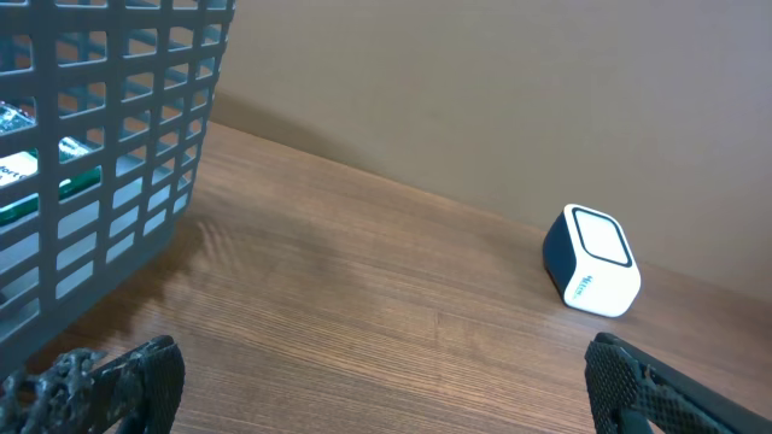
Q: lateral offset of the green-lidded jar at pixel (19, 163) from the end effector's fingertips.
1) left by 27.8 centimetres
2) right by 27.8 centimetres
1) left by 27.8 centimetres

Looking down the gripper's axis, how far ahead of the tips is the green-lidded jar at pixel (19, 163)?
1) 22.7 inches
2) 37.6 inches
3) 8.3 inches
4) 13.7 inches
3) 8.3 inches

